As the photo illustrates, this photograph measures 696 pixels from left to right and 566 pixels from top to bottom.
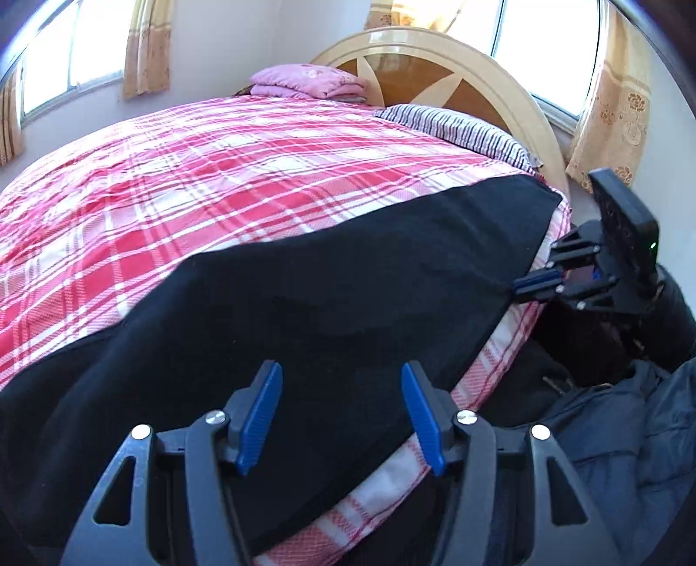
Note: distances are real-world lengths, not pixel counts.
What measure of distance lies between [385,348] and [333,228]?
112 mm

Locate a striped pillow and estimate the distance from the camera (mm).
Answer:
(457, 126), 713 mm

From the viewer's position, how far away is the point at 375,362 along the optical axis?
0.505ft

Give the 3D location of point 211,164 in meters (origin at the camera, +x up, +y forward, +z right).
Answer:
(0.194, 0.322, -0.188)

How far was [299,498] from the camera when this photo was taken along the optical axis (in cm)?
9.9

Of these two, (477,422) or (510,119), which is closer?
(477,422)

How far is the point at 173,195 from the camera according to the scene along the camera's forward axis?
251 mm

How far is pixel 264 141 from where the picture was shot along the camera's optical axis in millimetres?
415

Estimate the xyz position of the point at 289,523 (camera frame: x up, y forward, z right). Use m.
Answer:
(-0.106, 0.089, -0.023)

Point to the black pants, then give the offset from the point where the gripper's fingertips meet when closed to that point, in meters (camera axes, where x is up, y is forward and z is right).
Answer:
(348,283), offset (0.044, 0.053, 0.006)

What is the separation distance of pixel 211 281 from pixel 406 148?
1.810 ft

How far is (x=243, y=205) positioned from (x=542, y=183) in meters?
0.56

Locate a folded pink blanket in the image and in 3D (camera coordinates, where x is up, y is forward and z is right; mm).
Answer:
(305, 81), at (1030, 954, -165)

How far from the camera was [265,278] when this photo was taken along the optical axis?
0.538 ft

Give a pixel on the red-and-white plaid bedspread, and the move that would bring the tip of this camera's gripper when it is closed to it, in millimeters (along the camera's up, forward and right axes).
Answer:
[218, 174], offset (195, 167, -159)

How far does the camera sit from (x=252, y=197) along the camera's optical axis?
0.26 meters

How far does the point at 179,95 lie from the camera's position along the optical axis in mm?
1321

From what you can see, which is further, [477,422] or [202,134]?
[202,134]

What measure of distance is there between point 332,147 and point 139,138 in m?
0.52

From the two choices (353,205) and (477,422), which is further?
(353,205)

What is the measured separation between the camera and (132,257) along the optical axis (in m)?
0.17
